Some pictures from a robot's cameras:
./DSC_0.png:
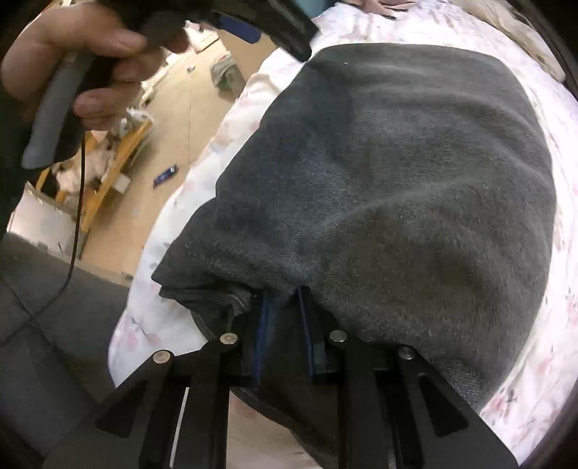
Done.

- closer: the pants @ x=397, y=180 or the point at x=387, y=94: the pants @ x=397, y=180
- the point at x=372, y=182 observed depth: 12 cm
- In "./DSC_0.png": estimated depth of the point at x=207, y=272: 11 cm
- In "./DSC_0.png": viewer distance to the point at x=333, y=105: 15 cm
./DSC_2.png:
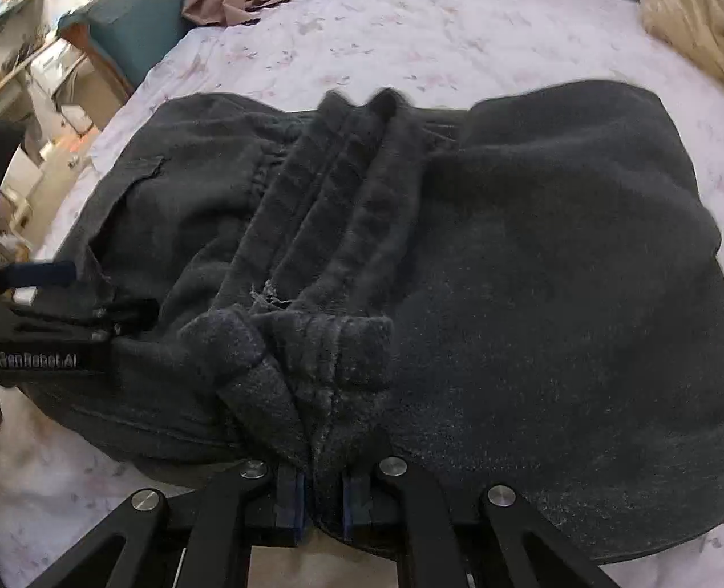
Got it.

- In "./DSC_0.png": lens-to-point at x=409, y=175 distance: 11 cm
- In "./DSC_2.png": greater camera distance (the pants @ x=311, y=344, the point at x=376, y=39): the point at x=376, y=39
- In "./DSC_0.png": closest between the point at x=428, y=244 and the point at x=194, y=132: the point at x=428, y=244
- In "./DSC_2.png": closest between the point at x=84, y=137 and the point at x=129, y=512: the point at x=129, y=512
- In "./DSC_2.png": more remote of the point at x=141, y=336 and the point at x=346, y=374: the point at x=141, y=336
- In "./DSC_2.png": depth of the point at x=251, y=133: 20 cm
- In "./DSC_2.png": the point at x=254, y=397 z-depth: 9 cm
